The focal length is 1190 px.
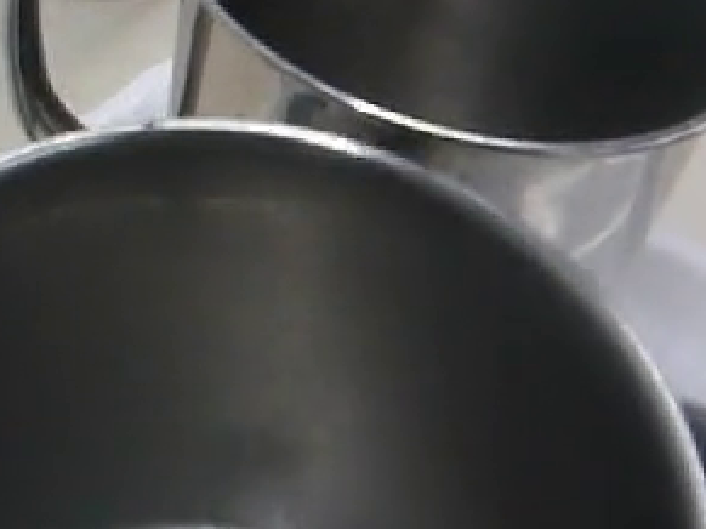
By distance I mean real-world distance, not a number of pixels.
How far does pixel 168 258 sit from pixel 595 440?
43mm

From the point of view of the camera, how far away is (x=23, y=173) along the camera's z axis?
0.342 feet

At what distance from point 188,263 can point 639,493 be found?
46mm

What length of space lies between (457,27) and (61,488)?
4.27 inches

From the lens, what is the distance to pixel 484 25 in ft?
0.65

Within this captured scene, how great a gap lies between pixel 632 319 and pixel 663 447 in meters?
0.13

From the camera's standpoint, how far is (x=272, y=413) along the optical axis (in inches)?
4.99

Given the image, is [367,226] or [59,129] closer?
[367,226]

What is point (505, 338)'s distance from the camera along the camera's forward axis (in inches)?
4.44

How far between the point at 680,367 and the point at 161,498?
0.398 feet

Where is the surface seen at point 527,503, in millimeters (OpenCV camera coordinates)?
(16, 22, 115)

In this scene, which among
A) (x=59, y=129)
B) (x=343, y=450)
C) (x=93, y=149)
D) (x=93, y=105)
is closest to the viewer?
(x=93, y=149)

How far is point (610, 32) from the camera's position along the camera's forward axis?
0.19 metres

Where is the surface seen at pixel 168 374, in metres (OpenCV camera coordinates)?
(-0.019, 0.011, 0.123)

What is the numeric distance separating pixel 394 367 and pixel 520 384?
0.01 metres

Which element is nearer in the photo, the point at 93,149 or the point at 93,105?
the point at 93,149

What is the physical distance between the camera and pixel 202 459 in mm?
129

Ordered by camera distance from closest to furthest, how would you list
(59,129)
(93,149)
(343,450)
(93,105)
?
1. (93,149)
2. (343,450)
3. (59,129)
4. (93,105)

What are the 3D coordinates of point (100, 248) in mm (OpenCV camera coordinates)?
(-24, -1, 112)

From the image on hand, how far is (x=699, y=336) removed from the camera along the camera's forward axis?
228mm

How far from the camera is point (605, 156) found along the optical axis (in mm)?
132

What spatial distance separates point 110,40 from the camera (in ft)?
0.83
